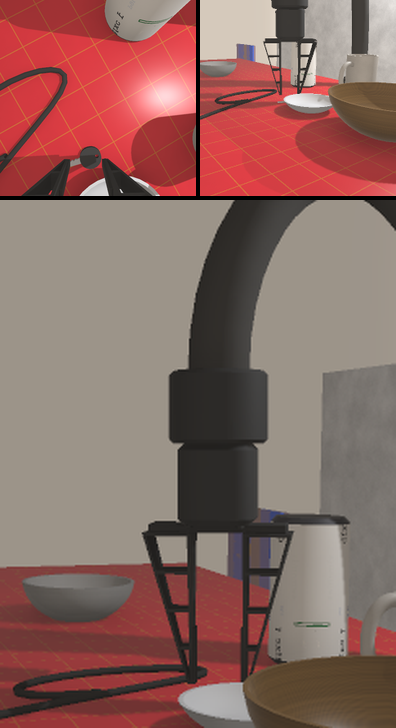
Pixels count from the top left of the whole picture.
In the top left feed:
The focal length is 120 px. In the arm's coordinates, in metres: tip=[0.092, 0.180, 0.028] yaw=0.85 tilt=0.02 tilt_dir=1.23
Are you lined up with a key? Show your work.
Key: at (88, 158)
Where the gripper would land: (85, 156)
Error right in the image ≈ 0.003 m
Error up in the image ≈ -0.002 m
Image right, in the arm's axes = (cos(yaw), sin(yaw)) = (cos(0.85), sin(0.85)) = (0.660, 0.751)
Image up, in the arm's axes = (-sin(yaw), cos(yaw)) = (-0.751, 0.660)
Move = error right × image right + error up × image up = 0.003 × (0.660, 0.751) + (-0.002) × (-0.751, 0.660) = (0.003, 0.001) m
Target = tip + move = (0.092, 0.180) + (0.003, 0.001) = (0.095, 0.181) m
Length of the move = √(0.003² + 0.001²) = 0.003 m
Lined up (within 0.02 m)? 0.003 < 0.02, so yes
